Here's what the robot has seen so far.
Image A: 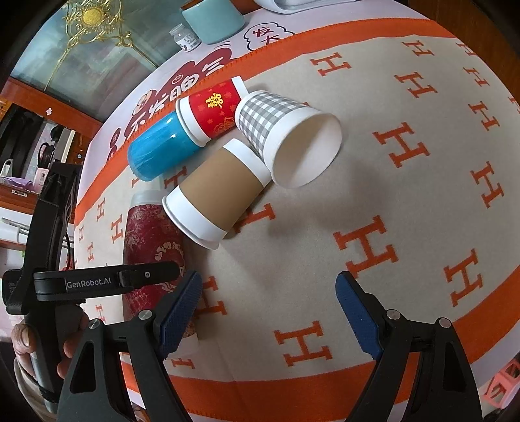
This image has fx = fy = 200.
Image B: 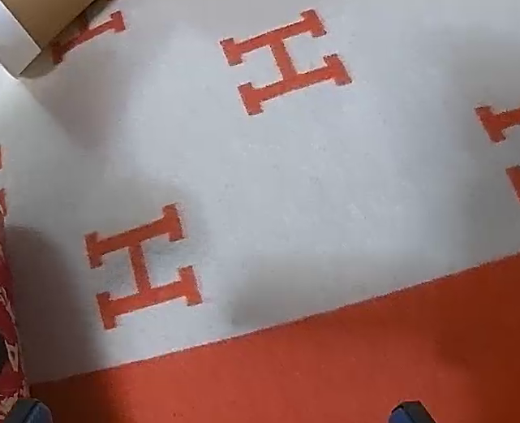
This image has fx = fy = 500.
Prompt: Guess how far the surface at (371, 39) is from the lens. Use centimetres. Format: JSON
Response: {"estimate_cm": 20.6}

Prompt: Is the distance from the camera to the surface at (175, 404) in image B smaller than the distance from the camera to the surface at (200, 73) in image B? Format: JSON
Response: {"estimate": true}

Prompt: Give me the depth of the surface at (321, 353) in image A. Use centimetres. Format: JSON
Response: {"estimate_cm": 14.5}

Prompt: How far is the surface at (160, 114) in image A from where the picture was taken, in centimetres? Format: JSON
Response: {"estimate_cm": 32.3}

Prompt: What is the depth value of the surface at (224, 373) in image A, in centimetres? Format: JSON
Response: {"estimate_cm": 17.4}

